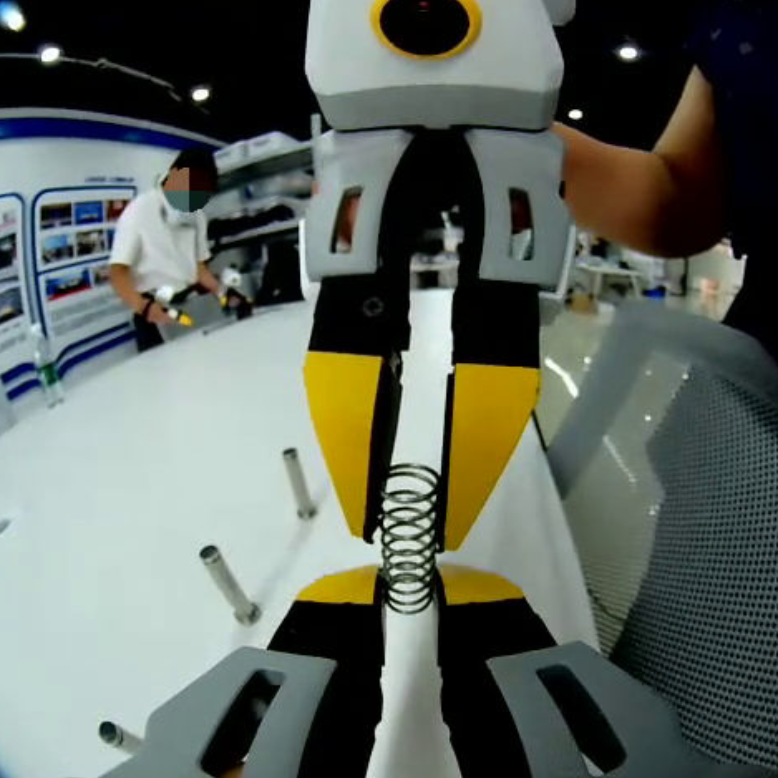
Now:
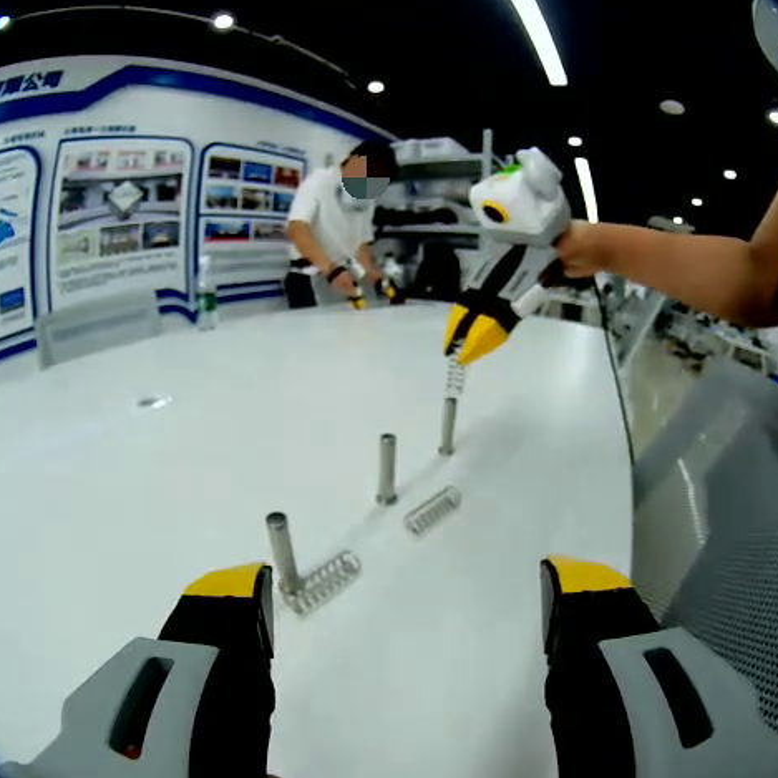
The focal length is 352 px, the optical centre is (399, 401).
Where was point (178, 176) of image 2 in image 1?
[12, 237]
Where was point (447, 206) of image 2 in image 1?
[282, 203]
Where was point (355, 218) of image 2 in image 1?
[184, 236]
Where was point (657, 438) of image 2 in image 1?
[571, 413]
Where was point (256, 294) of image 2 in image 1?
[107, 344]
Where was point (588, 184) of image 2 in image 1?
hidden
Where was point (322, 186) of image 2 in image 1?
[144, 211]
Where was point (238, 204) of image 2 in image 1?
[74, 252]
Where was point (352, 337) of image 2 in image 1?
[195, 373]
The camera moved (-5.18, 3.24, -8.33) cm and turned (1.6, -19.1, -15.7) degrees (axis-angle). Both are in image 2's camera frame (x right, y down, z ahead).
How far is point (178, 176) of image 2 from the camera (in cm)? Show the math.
Same point in image 1: (12, 237)
Lens distortion: too large to triangulate
Depth ~ 149.2 cm
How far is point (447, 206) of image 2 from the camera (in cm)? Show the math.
Same point in image 1: (282, 203)
Lens distortion: too large to triangulate
Depth ~ 223.4 cm
